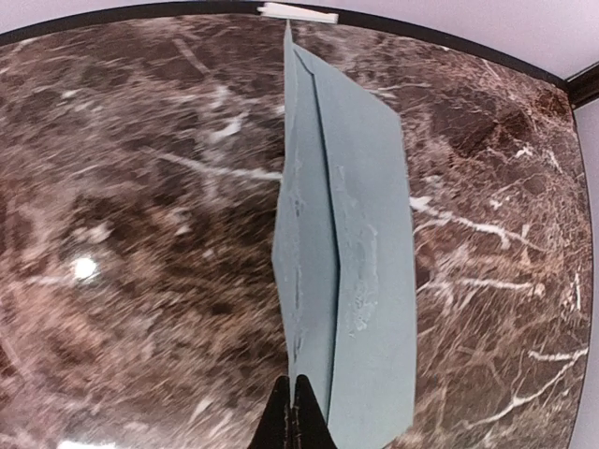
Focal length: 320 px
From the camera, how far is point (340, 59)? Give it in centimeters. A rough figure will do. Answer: Approx. 21 cm.
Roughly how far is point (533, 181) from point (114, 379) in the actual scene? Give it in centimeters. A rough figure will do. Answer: Approx. 37 cm.
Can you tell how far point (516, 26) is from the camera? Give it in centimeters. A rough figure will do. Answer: Approx. 22 cm.
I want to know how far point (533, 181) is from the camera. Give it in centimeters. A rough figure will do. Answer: Approx. 23 cm.
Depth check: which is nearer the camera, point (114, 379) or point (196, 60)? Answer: Point (114, 379).
